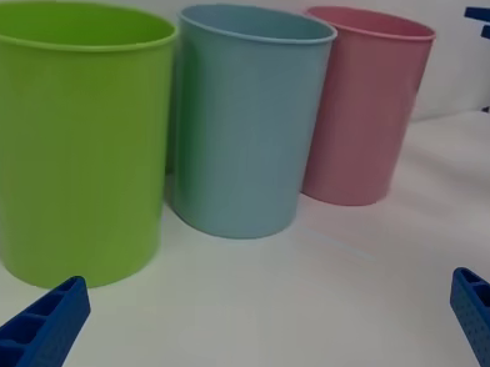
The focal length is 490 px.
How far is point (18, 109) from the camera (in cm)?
37.0
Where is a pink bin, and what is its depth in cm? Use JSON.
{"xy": [375, 75], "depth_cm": 55.6}
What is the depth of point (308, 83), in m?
0.482
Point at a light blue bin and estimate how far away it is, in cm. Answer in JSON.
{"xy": [245, 102], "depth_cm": 46.7}
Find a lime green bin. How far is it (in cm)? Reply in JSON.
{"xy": [75, 125], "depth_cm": 37.5}
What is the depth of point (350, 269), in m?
0.515
